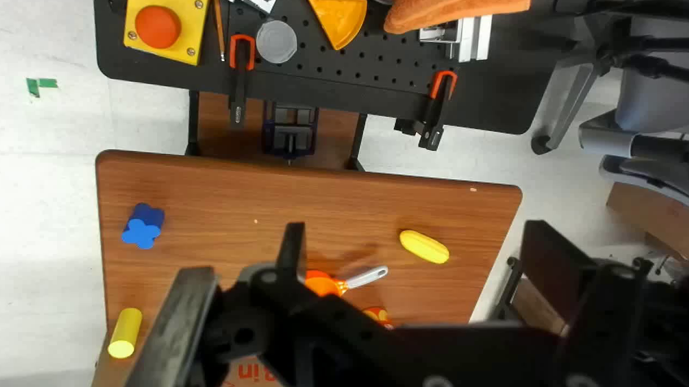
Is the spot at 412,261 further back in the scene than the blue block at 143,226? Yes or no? yes
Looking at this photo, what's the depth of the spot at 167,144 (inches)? approx. 45.3 inches
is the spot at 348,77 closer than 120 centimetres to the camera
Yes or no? yes
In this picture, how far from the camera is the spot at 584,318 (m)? approx. 0.090 metres
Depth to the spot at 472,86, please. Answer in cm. approx. 54.4 centimetres
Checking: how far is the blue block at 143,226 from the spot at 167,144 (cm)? approx. 76.1 centimetres
